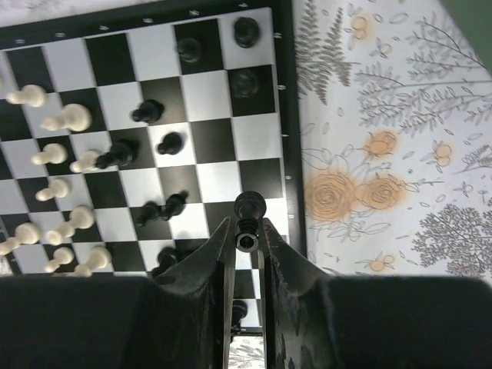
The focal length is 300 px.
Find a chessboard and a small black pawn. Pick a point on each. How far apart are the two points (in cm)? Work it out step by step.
Chessboard: at (108, 61), depth ≈ 20.7 cm
Small black pawn: at (149, 111), depth ≈ 20.7 cm
Gap across the image ≈ 4.5 cm
Depth gap = 20.7 - 20.7 = 0.0 cm
Distance = √(gap across the image² + depth gap²) = √(4.5² + 0.0²) = 4.5 cm
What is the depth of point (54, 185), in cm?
23.8
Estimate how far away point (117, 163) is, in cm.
21.4
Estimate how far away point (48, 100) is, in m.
0.22
